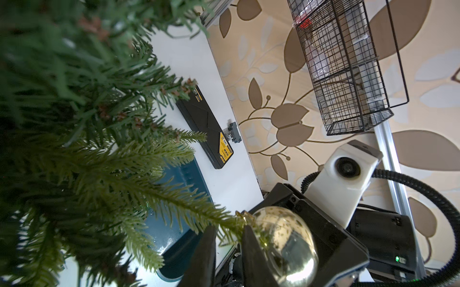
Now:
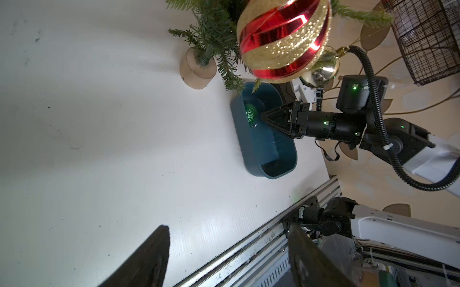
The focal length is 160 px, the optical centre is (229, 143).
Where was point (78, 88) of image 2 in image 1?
out of view
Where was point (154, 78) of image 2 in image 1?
out of view
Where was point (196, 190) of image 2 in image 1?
out of view
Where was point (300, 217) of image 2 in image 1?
[230, 271]
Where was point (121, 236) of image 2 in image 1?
out of view
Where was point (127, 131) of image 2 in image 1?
out of view
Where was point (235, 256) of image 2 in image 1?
out of view
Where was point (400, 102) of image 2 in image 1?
[320, 131]
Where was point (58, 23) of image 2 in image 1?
out of view
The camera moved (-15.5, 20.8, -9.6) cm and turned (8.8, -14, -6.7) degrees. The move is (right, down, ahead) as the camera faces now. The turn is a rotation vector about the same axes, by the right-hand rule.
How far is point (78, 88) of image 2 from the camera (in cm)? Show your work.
In image 1: out of view, so can't triangulate
Estimated depth: about 27.1 cm
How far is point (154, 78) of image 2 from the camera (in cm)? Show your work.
In image 1: out of view, so can't triangulate
Estimated depth: about 34.8 cm
